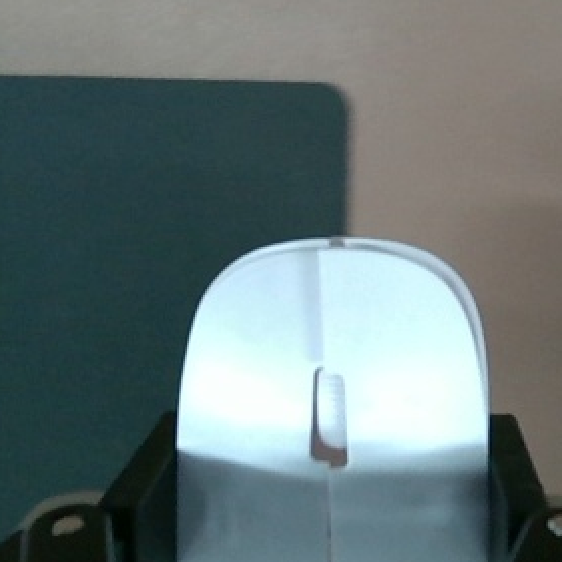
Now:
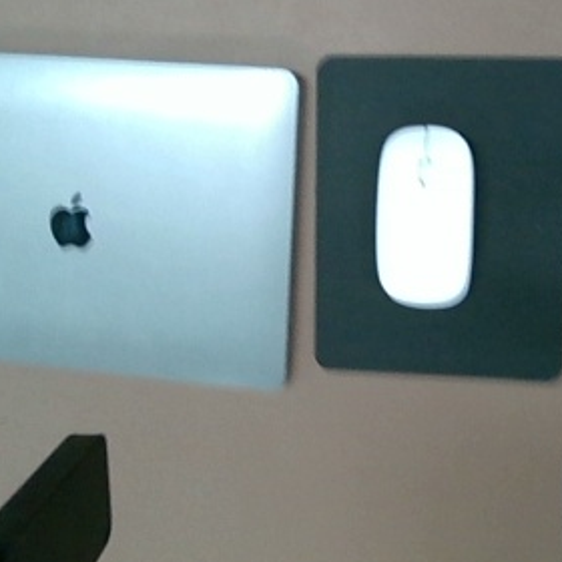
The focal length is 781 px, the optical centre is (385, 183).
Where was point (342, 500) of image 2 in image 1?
out of view
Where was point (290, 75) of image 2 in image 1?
out of view
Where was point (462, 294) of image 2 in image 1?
hidden
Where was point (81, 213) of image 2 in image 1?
out of view
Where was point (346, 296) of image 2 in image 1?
[4, 464]
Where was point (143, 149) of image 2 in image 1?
out of view
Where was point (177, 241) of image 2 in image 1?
out of view
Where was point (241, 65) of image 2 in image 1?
out of view
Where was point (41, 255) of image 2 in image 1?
out of view
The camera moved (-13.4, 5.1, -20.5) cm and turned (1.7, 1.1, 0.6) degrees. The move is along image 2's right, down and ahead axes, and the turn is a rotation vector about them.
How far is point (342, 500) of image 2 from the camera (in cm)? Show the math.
Match in image 1: out of view, so can't triangulate
Estimated depth ~ 52.9 cm
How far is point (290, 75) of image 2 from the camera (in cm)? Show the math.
Match in image 1: out of view, so can't triangulate
Estimated depth ~ 49.1 cm
